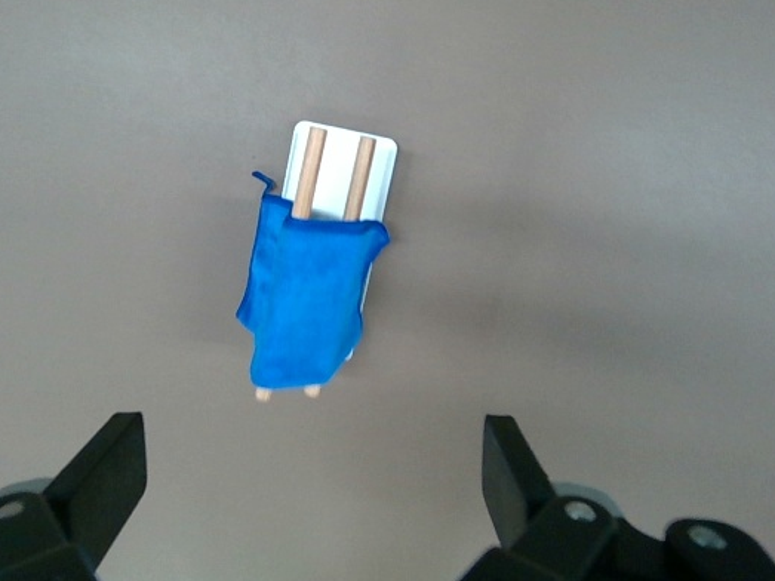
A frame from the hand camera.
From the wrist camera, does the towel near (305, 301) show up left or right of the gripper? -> left
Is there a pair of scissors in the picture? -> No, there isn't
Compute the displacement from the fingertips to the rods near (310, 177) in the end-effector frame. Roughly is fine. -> left: 2 centimeters, then up: 8 centimeters, then forward: 31 centimeters
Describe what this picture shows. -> A blue cloth is draped over a white rectangular object and two wooden rods on a plain grey surface, with black gripper fingers at the bottom corners.
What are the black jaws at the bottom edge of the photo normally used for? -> Gripping and picking up objects
